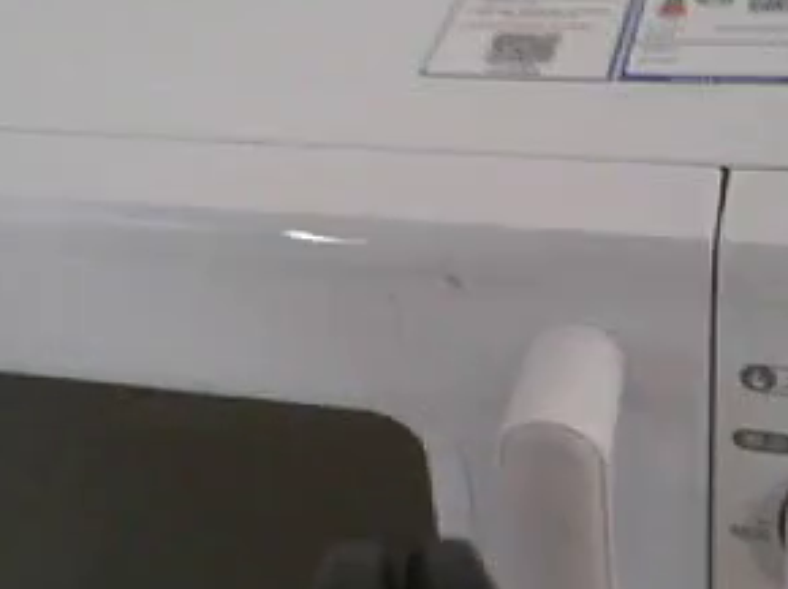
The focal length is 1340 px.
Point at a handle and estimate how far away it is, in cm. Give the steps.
Pixel: (552, 503)
Edge pixels: (506, 524), (610, 528)
Apparent size = √((610 - 506)² + (528 - 524)²) = 104 px
Physical size ≈ 2.0 cm
Depth = focal length × physical size / apparent size = 1340 × 2.0 / 104 = 25.8 cm
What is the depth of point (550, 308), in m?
0.27
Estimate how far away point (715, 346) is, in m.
0.26
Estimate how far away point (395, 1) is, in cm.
35.8
